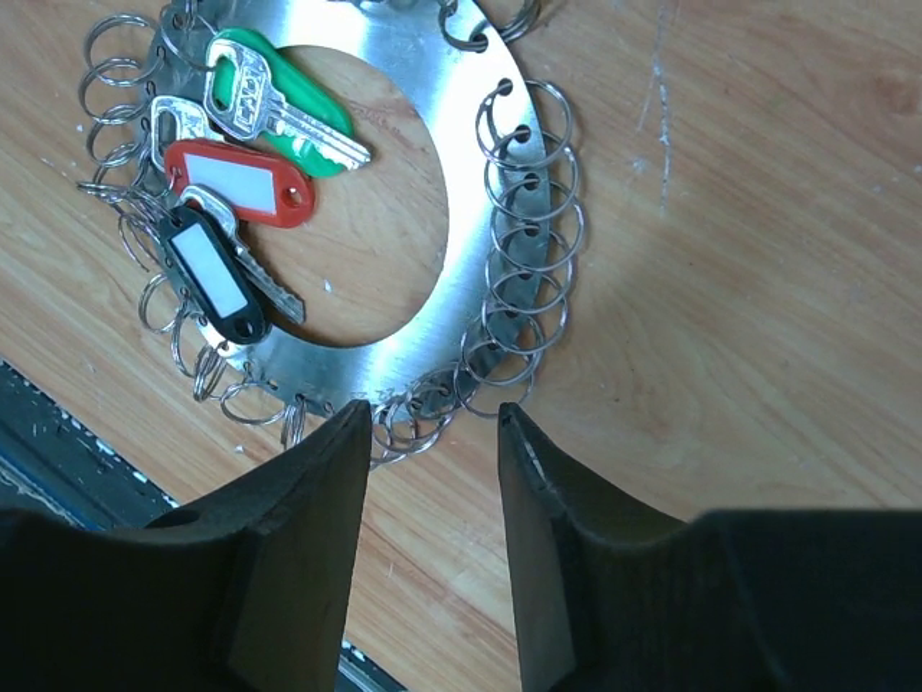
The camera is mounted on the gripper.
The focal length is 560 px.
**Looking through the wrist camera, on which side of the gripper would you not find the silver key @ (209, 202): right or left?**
right

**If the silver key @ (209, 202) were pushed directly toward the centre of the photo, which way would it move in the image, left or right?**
right

